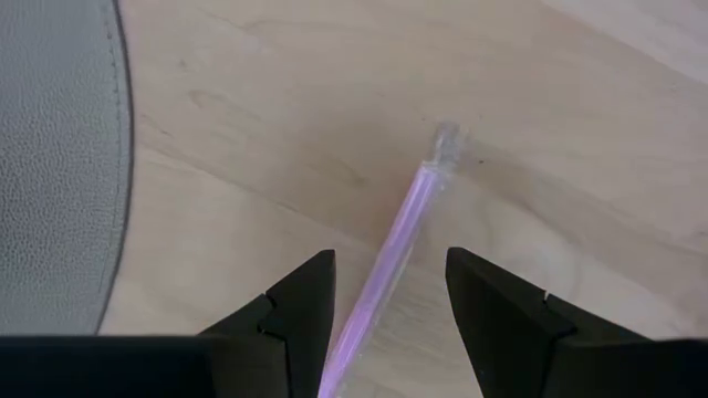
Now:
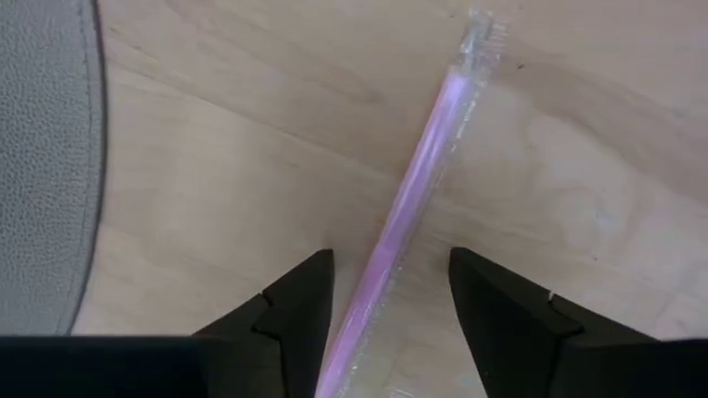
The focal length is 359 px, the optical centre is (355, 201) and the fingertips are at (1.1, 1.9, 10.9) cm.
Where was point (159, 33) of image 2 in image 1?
[183, 122]
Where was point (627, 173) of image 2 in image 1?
[569, 250]
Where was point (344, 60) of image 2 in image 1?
[335, 150]
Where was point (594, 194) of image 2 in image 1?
[542, 265]
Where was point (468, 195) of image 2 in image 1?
[435, 263]
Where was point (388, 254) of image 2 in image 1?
[370, 305]
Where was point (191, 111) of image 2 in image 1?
[203, 184]
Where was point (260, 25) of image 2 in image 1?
[265, 119]
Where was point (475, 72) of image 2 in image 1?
[442, 166]
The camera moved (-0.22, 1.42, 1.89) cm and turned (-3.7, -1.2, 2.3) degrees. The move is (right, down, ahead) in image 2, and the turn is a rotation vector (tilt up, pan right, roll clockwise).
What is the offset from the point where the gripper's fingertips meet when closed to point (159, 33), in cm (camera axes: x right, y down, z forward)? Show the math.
Same point in image 1: (183, 122)
Lens distortion: small
Without the rotation = (183, 122) rotated by (3.7, 1.2, -2.3) degrees = (186, 105)
Parallax in y = 105 − 33 = 72 px
Pixels from centre = 105 − 201 = -96 px
Depth = (focal length × move down − pixels from centre × move ahead) ÷ parallax = (359 × 1.42 − (-96) × 1.89) ÷ 72 = (509.78 − (-181.44)) ÷ 72 = 691.22 ÷ 72 = 9.6 cm
Right of the camera = (x − centre x) × depth ÷ focal length = (159 − 355) × 9.6 ÷ 359 = -5.2 cm
Down from the camera = (y − centre y) × depth ÷ focal length = (33 − 201) × 9.6 ÷ 359 = -4.5 cm
From the fingertips = (right, down, depth) − fingertips = (-5.2, -4.5, 9.6) − (1.1, 1.9, 10.9) = (-6.3, -6.4, -1.3) cm
Between the fingers? no
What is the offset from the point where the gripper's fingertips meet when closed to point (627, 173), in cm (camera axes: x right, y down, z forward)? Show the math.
Same point in image 1: (569, 250)
Lens distortion: small
Without the rotation = (569, 250) rotated by (3.7, 1.2, -2.3) degrees = (579, 218)
Parallax in x = 579 − 627 = -48 px
Pixels from centre = 579 − 355 = 224 px
Depth = (focal length × move right − pixels from centre × move ahead) ÷ parallax = (359 × (-0.22) − 224 × 1.89) ÷ (-48) = (-78.98 − 423.36) ÷ (-48) = -502.34 ÷ (-48) = 10.5 cm
Right of the camera = (x − centre x) × depth ÷ focal length = (627 − 355) × 10.5 ÷ 359 = 8.0 cm
Down from the camera = (y − centre y) × depth ÷ focal length = (173 − 201) × 10.5 ÷ 359 = -0.8 cm
From the fingertips = (right, down, depth) − fingertips = (8.0, -0.8, 10.5) − (1.1, 1.9, 10.9) = (6.9, -2.7, -0.4) cm
Between the fingers? no
